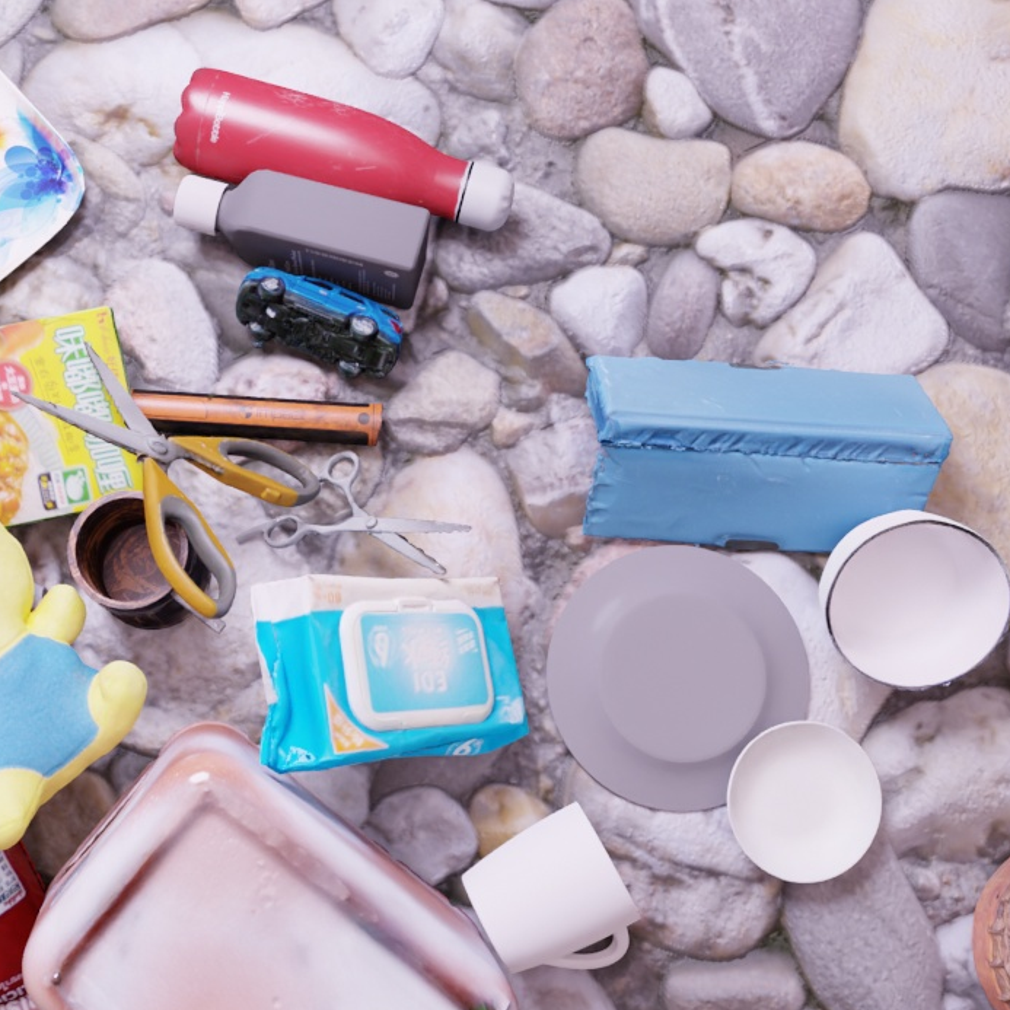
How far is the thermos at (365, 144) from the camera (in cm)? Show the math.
Opposite edges: (177, 116), (511, 209)
Real span across the view ≈ 24.4 cm
Span in the image = √((511 - 177)² + (209 - 116)²) = 347 px
Focal length ≈ 1340 px
Depth = focal length × real span / span in the image = 1340 × 24.4 / 347 = 94.2 cm
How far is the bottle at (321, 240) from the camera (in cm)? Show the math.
Opposite edges: (179, 190), (428, 264)
Real span across the view ≈ 17.9 cm
Span in the image = √((428 - 179)² + (264 - 190)²) = 260 px
Depth = focal length × real span / span in the image = 1340 × 17.9 / 260 = 92.3 cm
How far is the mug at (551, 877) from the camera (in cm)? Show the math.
Opposite edges: (528, 826), (604, 966)
Real span across the view ≈ 10.2 cm
Span in the image = √((604 - 528)² + (966 - 826)²) = 159 px
Depth = focal length × real span / span in the image = 1340 × 10.2 / 159 = 86.0 cm
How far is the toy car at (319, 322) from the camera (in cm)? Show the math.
Opposite edges: (237, 294), (400, 352)
Real span across the view ≈ 12.1 cm
Span in the image = √((400 - 237)² + (352 - 294)²) = 173 px
Depth = focal length × real span / span in the image = 1340 × 12.1 / 173 = 93.7 cm
